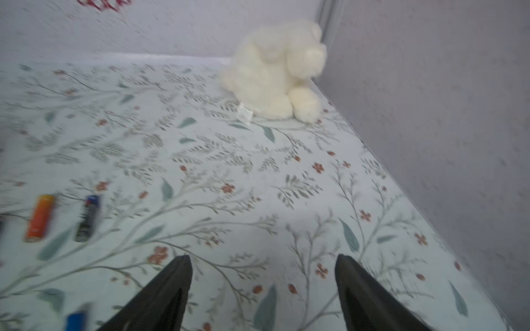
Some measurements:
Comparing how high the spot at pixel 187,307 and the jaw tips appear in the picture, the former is lower.
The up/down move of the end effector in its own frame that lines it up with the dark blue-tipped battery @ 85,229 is 4.1 centimetres down.
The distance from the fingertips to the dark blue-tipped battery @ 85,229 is 18.2 centimetres.
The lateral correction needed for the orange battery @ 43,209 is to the left.
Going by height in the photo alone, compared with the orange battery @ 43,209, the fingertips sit lower.
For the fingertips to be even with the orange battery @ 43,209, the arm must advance 7.5 centimetres.
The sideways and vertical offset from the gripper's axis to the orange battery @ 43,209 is 21.1 centimetres left and 2.9 centimetres down.
